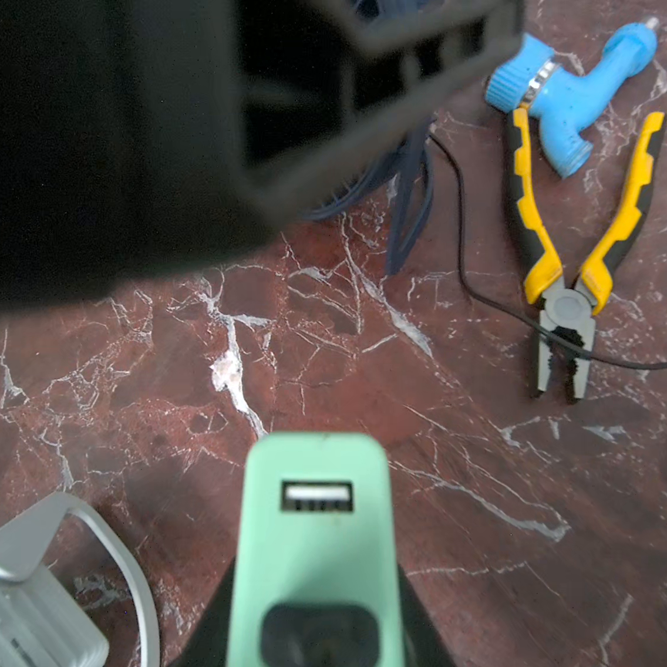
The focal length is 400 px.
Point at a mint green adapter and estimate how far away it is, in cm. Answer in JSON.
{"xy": [316, 590], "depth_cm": 6.1}
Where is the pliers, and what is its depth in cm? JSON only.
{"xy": [570, 306], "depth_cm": 20.1}
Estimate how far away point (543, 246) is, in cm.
21.4
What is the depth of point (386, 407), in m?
0.220
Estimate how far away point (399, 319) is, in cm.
23.6
